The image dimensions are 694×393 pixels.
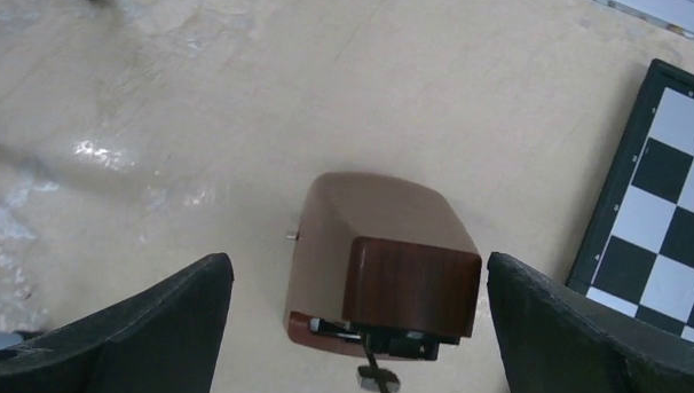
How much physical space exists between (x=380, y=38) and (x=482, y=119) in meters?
0.090

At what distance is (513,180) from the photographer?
0.344 meters

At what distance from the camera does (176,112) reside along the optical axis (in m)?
0.337

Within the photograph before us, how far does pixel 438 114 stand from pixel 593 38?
0.126 metres

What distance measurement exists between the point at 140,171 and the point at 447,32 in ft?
0.753

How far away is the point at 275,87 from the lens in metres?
0.340

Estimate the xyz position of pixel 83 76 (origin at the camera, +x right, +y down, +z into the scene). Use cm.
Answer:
(-17.6, -8.0, 33.6)

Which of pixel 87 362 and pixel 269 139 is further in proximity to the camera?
pixel 269 139

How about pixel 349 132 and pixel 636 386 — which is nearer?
pixel 636 386

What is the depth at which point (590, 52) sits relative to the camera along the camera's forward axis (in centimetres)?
34.9

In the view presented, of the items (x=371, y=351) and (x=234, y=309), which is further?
(x=234, y=309)

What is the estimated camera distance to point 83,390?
0.235 ft

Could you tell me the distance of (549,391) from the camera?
99mm

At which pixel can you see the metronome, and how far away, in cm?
[384, 267], 13.9 cm

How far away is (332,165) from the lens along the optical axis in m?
0.340

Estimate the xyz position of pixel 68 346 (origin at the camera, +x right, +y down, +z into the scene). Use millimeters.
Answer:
(-44, 24, 79)

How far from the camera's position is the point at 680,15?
35.3cm

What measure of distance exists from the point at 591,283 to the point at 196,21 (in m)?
0.318
